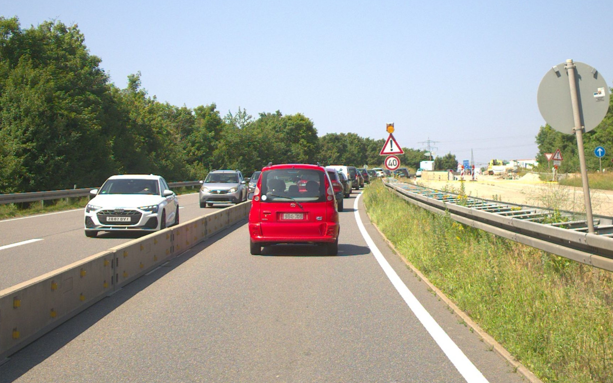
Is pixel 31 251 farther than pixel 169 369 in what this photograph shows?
Yes

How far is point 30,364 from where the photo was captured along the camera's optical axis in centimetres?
958

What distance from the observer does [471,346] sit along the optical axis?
35.7 ft

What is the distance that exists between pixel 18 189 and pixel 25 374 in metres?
40.3

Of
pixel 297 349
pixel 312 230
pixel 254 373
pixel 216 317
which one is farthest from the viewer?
pixel 312 230

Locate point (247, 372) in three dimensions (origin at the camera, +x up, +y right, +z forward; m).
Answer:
(-1.38, -0.45, 9.38)

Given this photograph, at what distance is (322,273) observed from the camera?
1836cm

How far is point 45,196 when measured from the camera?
44.6 metres

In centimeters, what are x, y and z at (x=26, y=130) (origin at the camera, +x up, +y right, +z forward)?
(262, -1206, 5272)

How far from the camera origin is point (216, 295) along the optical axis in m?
15.0

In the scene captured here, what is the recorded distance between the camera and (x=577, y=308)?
10.9 meters

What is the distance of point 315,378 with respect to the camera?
913 centimetres

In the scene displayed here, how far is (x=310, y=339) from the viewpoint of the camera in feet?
37.4

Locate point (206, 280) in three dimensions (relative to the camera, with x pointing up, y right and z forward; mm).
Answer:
(-1232, -1398, 17108)

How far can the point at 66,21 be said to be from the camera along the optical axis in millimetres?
63801

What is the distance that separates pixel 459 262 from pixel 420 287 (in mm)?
831

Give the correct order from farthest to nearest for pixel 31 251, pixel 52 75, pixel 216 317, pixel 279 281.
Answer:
pixel 52 75 → pixel 31 251 → pixel 279 281 → pixel 216 317

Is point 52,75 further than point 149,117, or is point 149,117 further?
point 149,117

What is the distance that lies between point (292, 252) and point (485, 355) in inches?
503

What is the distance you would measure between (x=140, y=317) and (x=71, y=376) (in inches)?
147

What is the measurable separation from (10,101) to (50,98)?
2.08 meters

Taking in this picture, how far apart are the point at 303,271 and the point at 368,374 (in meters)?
9.41

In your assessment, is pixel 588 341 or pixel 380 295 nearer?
pixel 588 341
